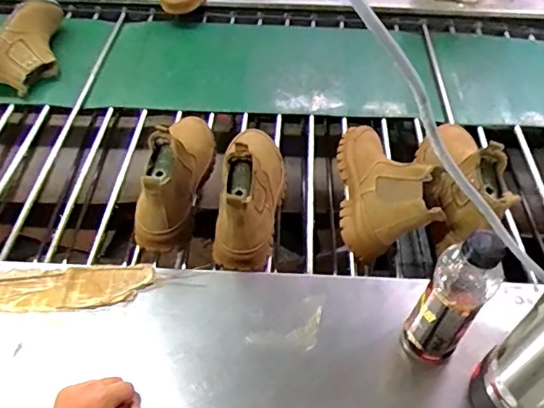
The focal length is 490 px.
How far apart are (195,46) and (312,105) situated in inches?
12.37

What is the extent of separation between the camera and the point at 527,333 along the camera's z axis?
52.0cm

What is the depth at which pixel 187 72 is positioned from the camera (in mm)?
1082

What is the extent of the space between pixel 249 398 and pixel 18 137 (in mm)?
941

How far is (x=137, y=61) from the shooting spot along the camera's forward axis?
1094 mm

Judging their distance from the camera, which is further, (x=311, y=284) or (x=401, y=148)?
(x=401, y=148)

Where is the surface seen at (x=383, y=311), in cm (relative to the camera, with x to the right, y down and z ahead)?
(15.8, 15.2, 69.9)

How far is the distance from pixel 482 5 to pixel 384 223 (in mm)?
826

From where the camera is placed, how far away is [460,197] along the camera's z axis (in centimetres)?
78.4

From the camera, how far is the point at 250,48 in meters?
1.16

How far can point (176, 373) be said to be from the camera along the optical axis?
25.17 inches

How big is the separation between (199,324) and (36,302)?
0.747 feet

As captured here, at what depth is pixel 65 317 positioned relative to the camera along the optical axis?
0.68 meters

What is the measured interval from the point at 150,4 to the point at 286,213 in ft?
1.91

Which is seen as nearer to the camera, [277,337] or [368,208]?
[277,337]

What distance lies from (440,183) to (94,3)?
84.4cm

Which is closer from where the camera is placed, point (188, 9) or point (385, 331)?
point (385, 331)

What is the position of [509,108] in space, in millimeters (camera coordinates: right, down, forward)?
(564, -226, 1174)

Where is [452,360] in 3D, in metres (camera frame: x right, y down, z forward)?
(0.239, 0.207, 0.654)

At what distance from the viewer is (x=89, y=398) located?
1.828 ft

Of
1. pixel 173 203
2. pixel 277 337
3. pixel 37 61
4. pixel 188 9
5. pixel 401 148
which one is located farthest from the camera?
pixel 401 148

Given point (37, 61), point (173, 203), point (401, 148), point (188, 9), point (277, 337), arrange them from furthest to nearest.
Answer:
point (401, 148) > point (188, 9) > point (37, 61) > point (173, 203) > point (277, 337)

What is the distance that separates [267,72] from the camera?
1095 millimetres
